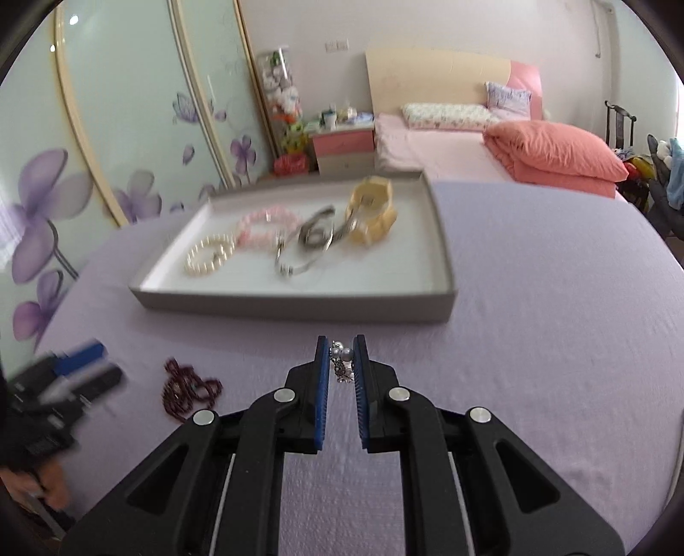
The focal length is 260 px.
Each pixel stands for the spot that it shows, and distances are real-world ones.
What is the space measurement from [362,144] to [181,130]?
47.45 inches

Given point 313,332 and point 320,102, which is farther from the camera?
point 320,102

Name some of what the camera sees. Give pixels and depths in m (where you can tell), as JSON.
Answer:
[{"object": "cream watch", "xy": [372, 209]}, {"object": "gray tray", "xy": [299, 305], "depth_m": 0.191}, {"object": "lilac tabletop", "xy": [534, 342], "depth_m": 0.159}, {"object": "pink bead bracelet", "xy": [263, 227]}, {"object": "white pearl bracelet", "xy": [209, 254]}]

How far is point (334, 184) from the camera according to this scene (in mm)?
335

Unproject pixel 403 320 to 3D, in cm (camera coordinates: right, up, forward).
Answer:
(4.6, -3.1, 19.0)

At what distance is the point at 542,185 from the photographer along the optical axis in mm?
849

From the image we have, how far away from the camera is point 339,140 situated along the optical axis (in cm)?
169.3

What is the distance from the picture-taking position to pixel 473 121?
52.02 inches

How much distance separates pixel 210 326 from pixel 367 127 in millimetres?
1782

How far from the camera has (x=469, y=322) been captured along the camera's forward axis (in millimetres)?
186

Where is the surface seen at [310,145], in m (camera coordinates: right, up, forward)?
(-0.241, 1.026, 1.854)

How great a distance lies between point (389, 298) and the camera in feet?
0.565

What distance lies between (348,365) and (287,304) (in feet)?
0.274

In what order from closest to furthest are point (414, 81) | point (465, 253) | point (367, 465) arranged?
1. point (367, 465)
2. point (465, 253)
3. point (414, 81)

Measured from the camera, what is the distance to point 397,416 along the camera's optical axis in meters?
0.068

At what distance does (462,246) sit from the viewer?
24.5 centimetres

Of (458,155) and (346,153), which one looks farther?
(346,153)

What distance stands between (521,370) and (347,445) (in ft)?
0.430
